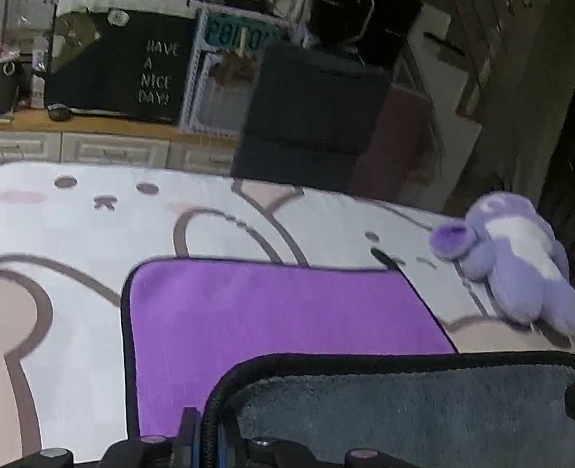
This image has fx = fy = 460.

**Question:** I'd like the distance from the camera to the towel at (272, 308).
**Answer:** Looks like 35.9 centimetres.

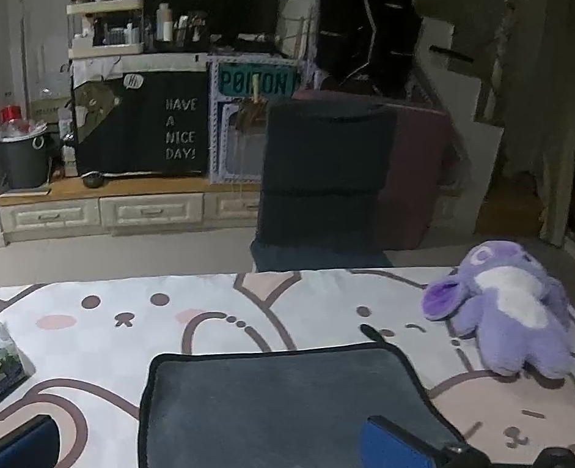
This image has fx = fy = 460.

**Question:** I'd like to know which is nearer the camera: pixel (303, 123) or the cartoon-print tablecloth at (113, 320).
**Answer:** The cartoon-print tablecloth at (113, 320) is closest.

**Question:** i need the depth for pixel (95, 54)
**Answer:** 173.9 centimetres or so.

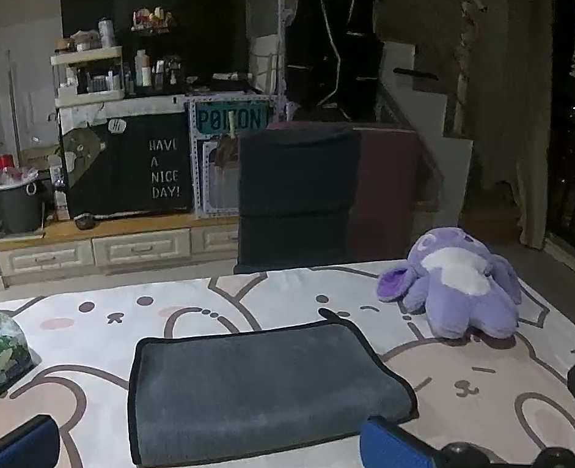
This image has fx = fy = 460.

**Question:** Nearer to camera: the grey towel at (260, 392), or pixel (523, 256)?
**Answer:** The grey towel at (260, 392) is in front.

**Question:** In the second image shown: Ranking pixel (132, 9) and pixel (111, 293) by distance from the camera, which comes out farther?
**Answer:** I think pixel (132, 9).

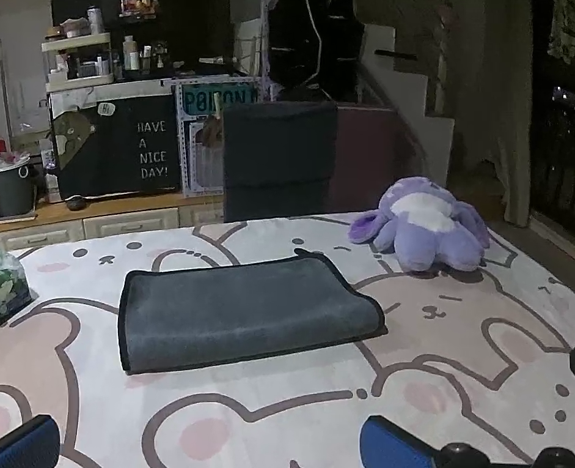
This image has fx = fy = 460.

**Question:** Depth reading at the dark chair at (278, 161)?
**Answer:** I'd estimate 140.9 centimetres.

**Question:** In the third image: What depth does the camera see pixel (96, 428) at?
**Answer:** Somewhere near 40.6 centimetres.

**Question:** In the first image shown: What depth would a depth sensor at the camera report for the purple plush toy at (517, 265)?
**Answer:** Maybe 48.5 centimetres.

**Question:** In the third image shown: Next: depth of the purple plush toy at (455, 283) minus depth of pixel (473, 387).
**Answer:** Just about 10.5 centimetres.

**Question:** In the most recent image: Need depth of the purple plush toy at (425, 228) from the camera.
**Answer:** Somewhere near 66.4 centimetres.

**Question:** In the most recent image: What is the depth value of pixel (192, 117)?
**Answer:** Approximately 210.4 centimetres.

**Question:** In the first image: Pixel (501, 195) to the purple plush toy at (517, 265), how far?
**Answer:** Somewhere around 13.7 centimetres.

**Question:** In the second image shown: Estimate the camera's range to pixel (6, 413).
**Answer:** I'd say 35.7 centimetres.

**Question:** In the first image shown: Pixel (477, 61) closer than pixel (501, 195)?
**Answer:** No.

